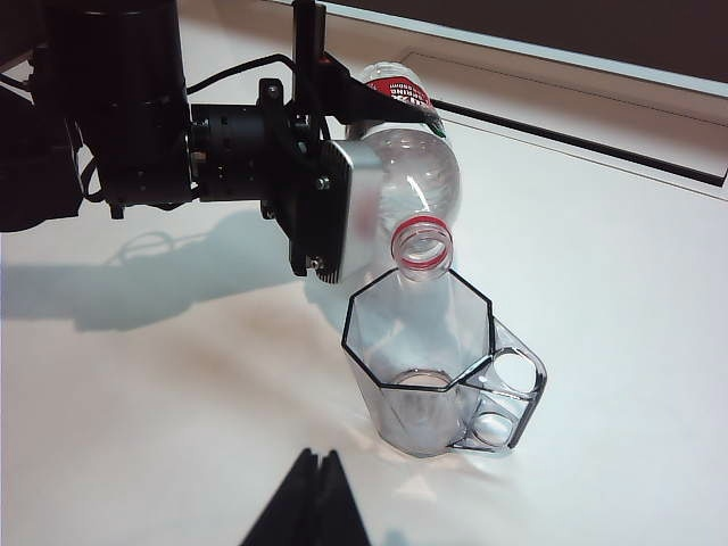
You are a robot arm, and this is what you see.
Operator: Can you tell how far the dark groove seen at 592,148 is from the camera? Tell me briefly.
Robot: Approximately 50.7 centimeters.
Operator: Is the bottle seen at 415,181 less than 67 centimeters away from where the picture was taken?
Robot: yes
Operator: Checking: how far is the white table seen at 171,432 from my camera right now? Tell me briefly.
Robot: 35.5 centimeters.
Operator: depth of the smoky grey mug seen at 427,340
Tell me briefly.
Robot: About 34.2 centimeters.
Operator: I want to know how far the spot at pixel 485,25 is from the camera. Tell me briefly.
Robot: About 63.0 centimeters.
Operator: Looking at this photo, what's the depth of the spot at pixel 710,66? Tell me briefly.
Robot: Depth: 52.0 centimeters.
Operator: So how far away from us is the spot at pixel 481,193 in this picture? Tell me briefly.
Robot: Estimated at 48.1 centimeters.
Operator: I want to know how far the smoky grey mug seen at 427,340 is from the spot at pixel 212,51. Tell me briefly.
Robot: 57.5 centimeters or so.
